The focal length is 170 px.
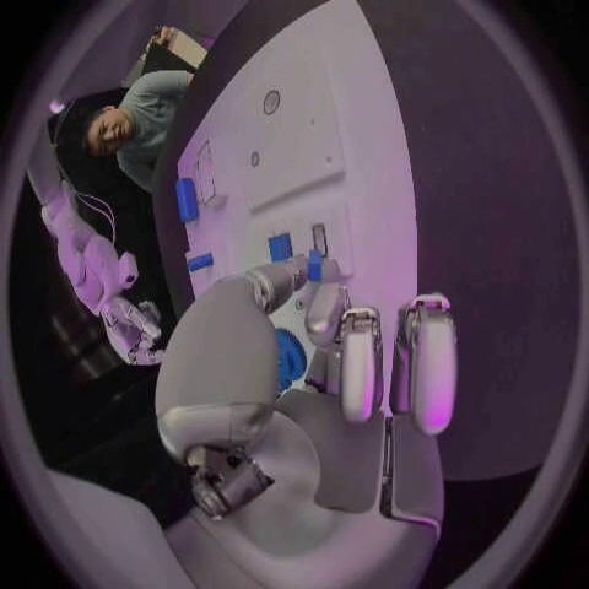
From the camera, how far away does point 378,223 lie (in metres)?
0.11

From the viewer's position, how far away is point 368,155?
0.333ft

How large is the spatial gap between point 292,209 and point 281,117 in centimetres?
7.4

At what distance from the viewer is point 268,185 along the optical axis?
0.483 feet

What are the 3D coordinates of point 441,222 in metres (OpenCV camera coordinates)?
(0.104, -0.042, 0.088)

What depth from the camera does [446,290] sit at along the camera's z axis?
97 millimetres

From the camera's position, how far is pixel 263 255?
0.569 feet

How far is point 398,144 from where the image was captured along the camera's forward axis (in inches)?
3.47

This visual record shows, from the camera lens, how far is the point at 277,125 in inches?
4.93

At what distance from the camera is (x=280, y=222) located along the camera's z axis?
15.4 centimetres

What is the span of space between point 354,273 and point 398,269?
0.04 meters

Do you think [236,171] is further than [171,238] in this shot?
No

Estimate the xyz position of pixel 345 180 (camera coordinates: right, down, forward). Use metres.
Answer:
(0.039, -0.072, 0.116)

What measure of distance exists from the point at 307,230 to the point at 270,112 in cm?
10.6

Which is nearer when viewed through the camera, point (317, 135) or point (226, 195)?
point (317, 135)

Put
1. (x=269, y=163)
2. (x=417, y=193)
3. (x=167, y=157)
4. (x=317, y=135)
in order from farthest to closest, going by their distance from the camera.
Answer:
1. (x=167, y=157)
2. (x=269, y=163)
3. (x=317, y=135)
4. (x=417, y=193)

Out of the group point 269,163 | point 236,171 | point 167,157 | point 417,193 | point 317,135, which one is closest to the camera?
point 417,193

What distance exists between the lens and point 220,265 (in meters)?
0.22

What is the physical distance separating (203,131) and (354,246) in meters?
0.26

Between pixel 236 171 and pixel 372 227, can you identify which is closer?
pixel 372 227

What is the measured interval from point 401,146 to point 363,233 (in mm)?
63

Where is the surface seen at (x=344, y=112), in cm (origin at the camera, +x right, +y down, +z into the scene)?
(3.9, -11.8, 9.9)

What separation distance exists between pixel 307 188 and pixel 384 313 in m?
0.11
